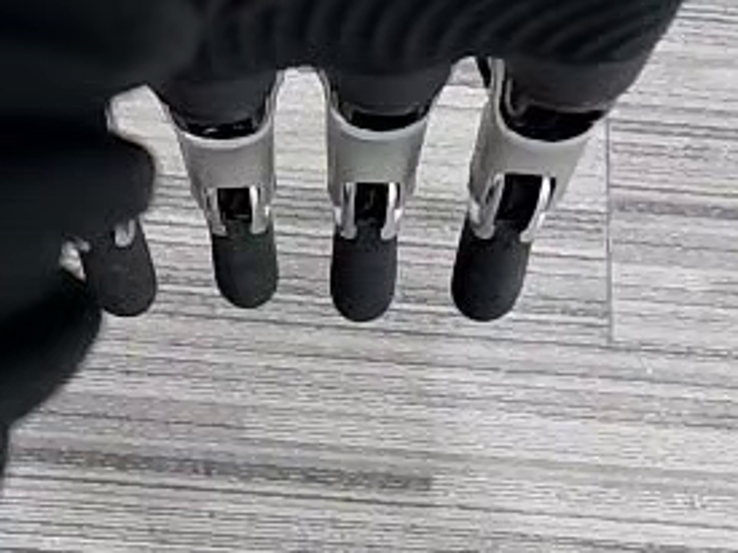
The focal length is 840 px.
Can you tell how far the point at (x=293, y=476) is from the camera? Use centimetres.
The point at (x=293, y=476) sits about 54.9cm away.
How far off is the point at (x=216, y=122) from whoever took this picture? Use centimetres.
The depth is 14.4cm.
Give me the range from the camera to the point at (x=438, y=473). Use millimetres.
About 561mm from the camera.
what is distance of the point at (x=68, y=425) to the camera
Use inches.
Around 21.4in.
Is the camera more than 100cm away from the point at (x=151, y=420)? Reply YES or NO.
NO
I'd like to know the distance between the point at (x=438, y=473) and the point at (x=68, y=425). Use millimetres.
About 250mm, straight-line.
